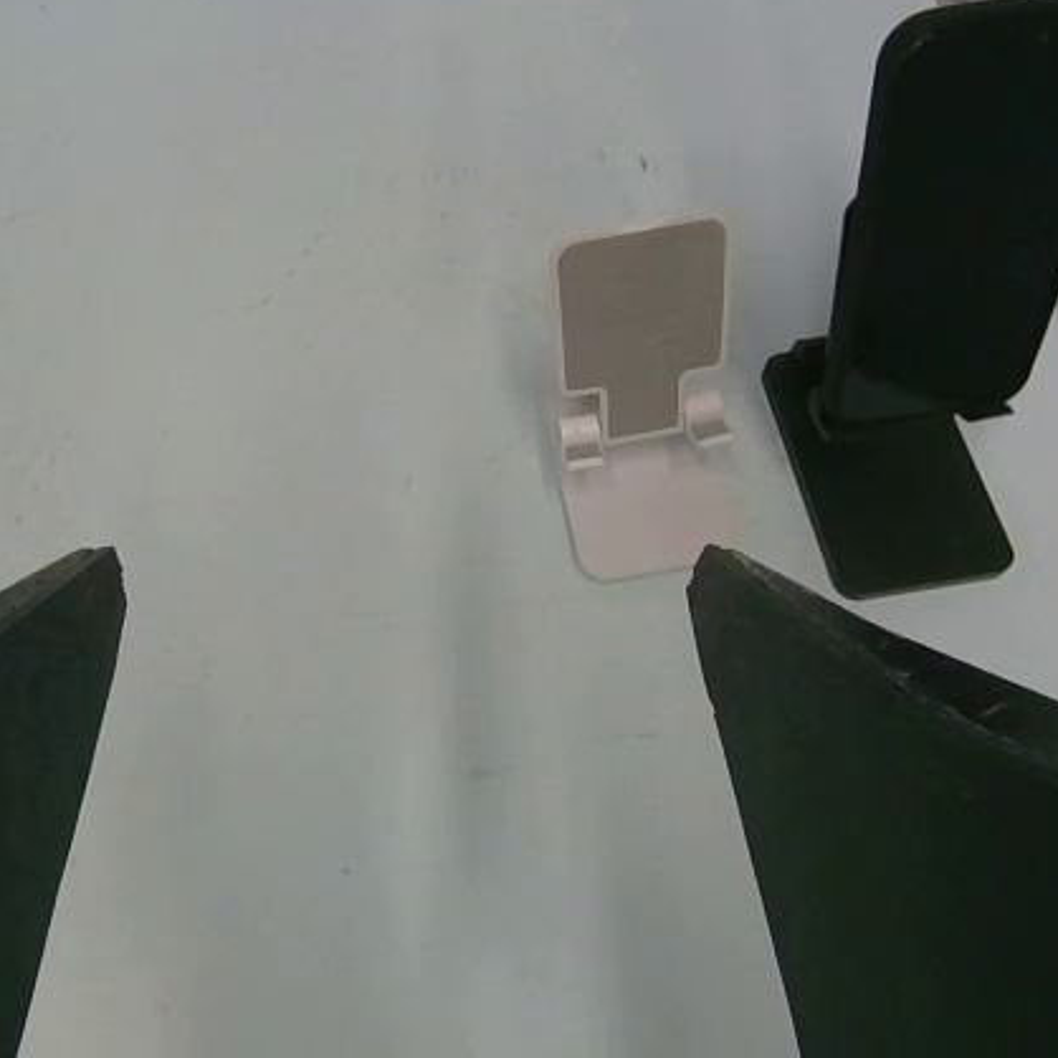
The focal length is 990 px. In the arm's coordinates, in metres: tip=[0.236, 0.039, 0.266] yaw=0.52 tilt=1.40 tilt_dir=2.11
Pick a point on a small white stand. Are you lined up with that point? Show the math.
Small white stand: at (641, 388)
Going straight down, the gripper lands at: (497, 833)
Error right in the image ≈ 0.066 m
Error up in the image ≈ 0.152 m
Image right, in the arm's axes = (cos(yaw), sin(yaw)) = (cos(0.52), sin(0.52)) = (0.868, 0.497)
Image up, in the arm's axes = (-sin(yaw), cos(yaw)) = (-0.497, 0.868)
Move = error right * image right + error up * image up = 0.066 * (0.868, 0.497) + 0.152 * (-0.497, 0.868) = (-0.018, 0.165) m
New position = tip + move = (0.236, 0.039) + (-0.018, 0.165) = (0.218, 0.204) m
Distance to move = sqrt((-0.018)^2 + 0.165^2) = 0.166 m
Lined up (within 0.02 m)? 0.166 >= 0.02, so no
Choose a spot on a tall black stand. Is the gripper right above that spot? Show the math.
Tall black stand: at (902, 517)
Going straight down, the gripper lands at: (497, 833)
Error right in the image ≈ 0.171 m
Error up in the image ≈ 0.117 m
Image right, in the arm's axes = (cos(yaw), sin(yaw)) = (cos(0.52), sin(0.52)) = (0.868, 0.497)
Image up, in the arm's axes = (-sin(yaw), cos(yaw)) = (-0.497, 0.868)
Move = error right * image right + error up * image up = 0.171 * (0.868, 0.497) + 0.117 * (-0.497, 0.868) = (0.090, 0.187) m
New position = tip + move = (0.236, 0.039) + (0.090, 0.187) = (0.326, 0.226) m
Distance to move = sqrt(0.090^2 + 0.187^2) = 0.208 m
Lined up (within 0.02 m)? 0.208 >= 0.02, so no
